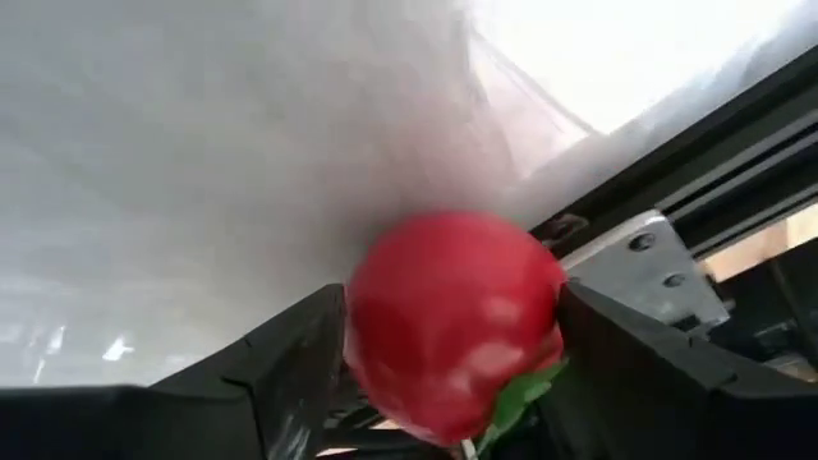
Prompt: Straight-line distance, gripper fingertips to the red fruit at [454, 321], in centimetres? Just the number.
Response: 1.1

